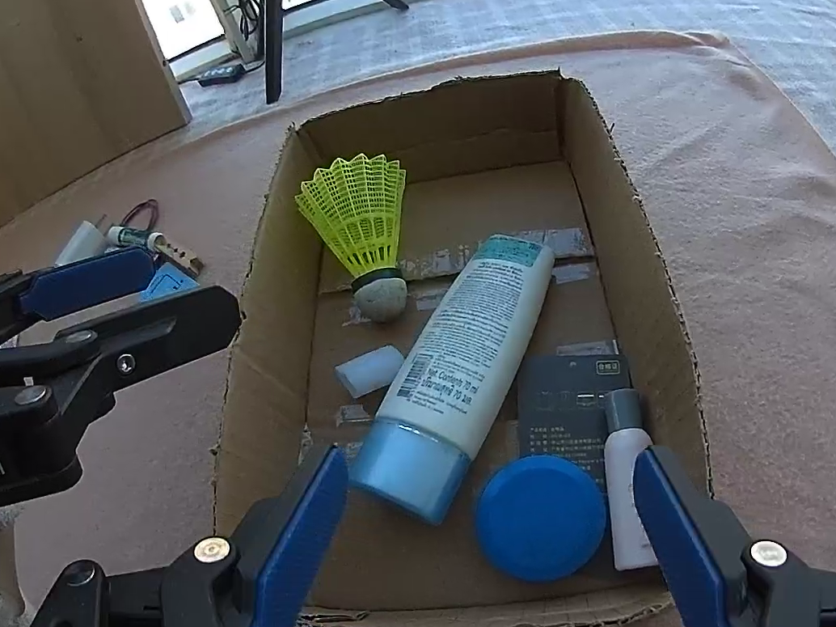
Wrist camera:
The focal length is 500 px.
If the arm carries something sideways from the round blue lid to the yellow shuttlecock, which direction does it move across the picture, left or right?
Left.

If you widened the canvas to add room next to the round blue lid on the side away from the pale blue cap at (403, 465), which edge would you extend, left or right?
Right.

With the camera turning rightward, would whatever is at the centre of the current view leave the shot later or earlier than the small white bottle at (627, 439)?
Earlier.

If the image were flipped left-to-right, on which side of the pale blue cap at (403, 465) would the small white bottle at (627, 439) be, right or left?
Left.

